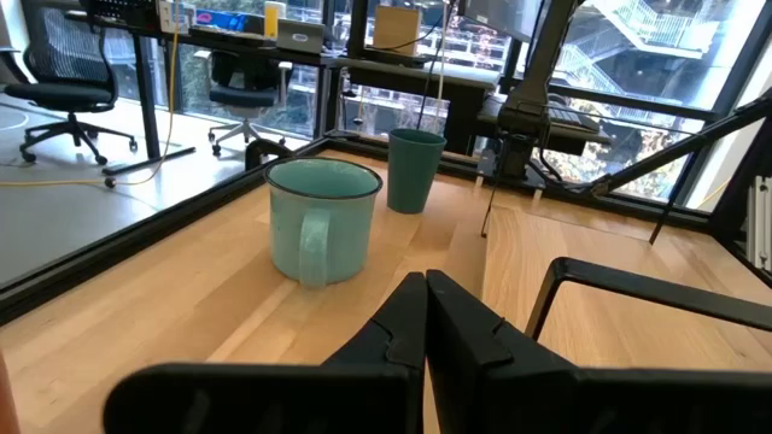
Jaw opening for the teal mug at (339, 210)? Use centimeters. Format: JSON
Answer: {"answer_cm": 9.2}
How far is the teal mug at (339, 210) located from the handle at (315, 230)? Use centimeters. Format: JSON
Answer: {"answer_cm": 2.9}
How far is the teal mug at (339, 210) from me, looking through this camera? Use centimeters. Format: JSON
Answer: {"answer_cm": 34.0}
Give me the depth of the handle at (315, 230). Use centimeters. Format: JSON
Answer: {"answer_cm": 32.6}
